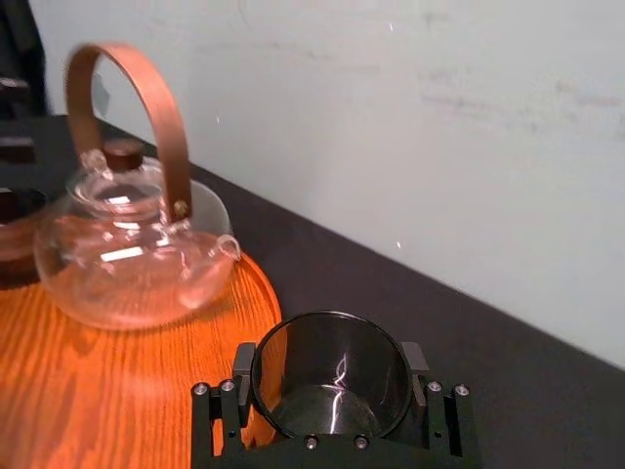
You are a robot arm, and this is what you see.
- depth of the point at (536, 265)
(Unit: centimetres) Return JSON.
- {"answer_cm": 32}
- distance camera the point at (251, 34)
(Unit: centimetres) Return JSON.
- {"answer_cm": 43}
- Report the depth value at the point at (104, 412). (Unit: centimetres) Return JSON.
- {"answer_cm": 23}
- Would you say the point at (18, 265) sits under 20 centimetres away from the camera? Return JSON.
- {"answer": false}
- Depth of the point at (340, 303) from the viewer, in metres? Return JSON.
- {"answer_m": 0.34}
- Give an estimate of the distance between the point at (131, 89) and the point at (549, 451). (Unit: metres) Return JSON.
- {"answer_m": 0.71}
